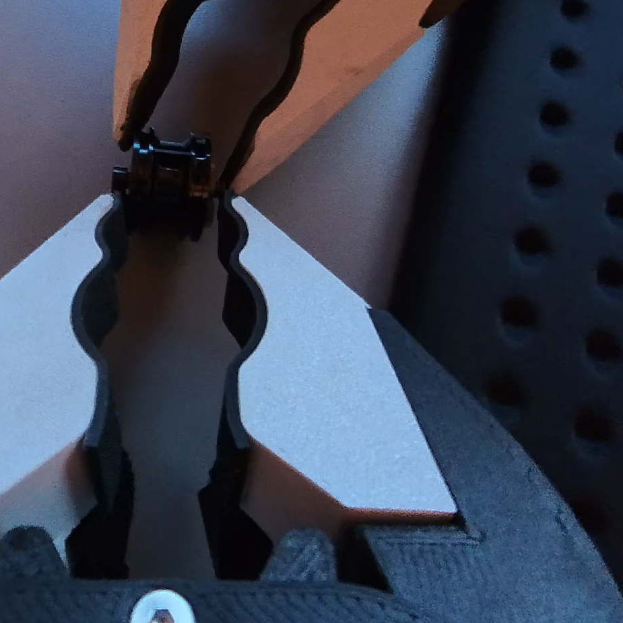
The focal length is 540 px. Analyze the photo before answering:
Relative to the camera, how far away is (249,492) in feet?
0.250

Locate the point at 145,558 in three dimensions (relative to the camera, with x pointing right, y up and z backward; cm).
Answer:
(-4.4, -6.3, -14.0)

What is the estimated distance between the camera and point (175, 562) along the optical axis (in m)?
0.142

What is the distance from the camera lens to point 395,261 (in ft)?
0.585

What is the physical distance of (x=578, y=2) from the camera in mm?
194

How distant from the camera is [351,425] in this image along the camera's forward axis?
0.260 ft

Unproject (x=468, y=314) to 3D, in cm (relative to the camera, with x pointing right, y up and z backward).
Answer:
(3.8, 0.1, -16.0)

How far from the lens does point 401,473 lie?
7.5 cm

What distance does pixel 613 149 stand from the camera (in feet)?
0.604

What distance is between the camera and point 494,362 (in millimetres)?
159

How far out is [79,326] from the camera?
0.276 feet
